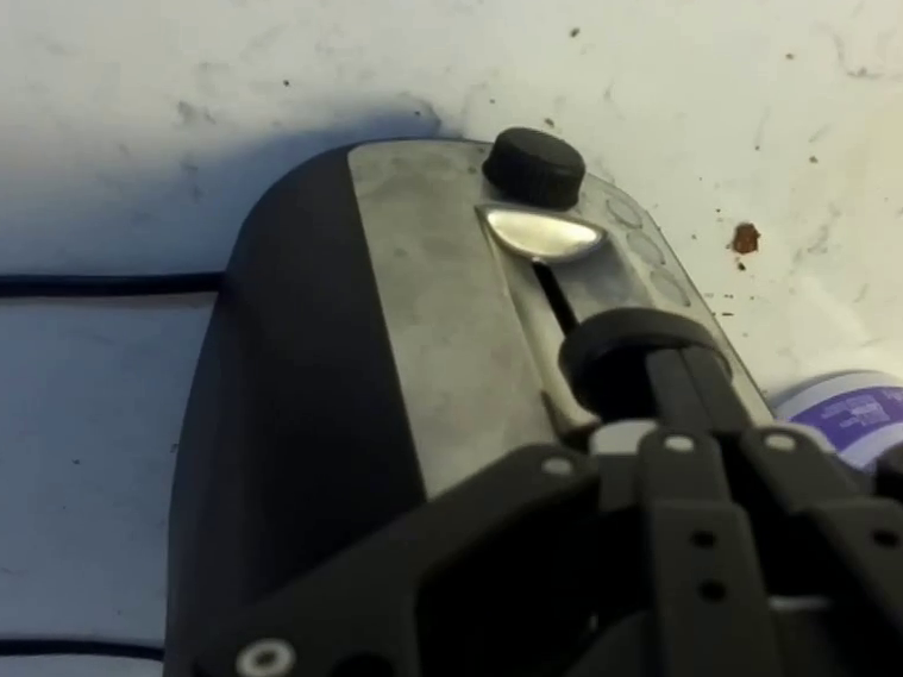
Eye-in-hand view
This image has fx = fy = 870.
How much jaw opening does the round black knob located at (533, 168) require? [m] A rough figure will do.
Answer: 0.03m
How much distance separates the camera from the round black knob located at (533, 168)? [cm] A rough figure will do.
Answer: 24cm
